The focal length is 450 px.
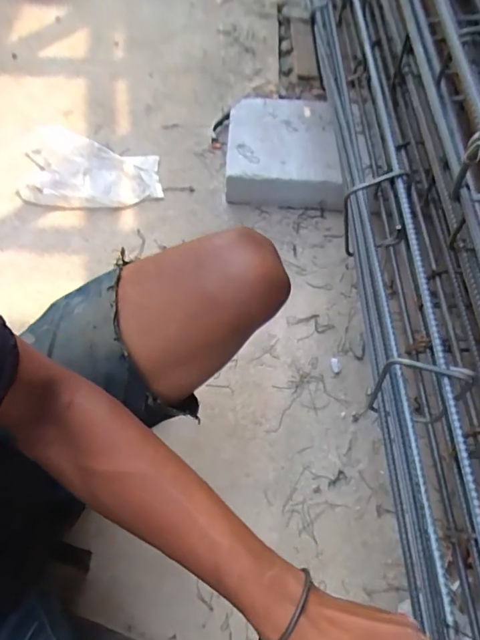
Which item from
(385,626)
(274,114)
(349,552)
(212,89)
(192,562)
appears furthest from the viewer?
(212,89)

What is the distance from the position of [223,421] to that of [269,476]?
3.97 inches

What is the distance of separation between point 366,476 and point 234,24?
0.96 meters

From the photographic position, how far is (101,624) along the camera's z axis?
55.1 cm

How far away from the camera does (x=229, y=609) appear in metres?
0.57

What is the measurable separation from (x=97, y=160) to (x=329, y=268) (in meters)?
0.46

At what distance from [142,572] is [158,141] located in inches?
28.90

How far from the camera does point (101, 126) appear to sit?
0.86 m

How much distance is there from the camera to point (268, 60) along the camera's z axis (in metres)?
0.98

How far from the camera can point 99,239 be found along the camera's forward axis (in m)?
0.77

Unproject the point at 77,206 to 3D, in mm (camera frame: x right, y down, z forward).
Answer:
(-285, -199, 790)

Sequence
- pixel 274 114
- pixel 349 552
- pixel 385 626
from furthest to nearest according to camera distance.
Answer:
pixel 274 114 > pixel 349 552 > pixel 385 626

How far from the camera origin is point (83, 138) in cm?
83.4

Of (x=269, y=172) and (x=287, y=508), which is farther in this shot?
(x=269, y=172)

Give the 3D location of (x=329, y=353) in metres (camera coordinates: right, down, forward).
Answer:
(0.142, 0.053, 0.715)

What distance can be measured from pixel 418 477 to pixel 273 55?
3.073 feet

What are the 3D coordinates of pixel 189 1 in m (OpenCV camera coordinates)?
(-0.116, -0.732, 1.036)

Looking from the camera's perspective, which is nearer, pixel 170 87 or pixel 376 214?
pixel 376 214

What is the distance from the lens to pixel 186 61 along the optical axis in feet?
3.13

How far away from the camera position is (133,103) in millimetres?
921

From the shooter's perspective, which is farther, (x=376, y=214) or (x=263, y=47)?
(x=263, y=47)

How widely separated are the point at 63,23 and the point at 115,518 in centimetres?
106.7

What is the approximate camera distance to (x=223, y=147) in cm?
85.1
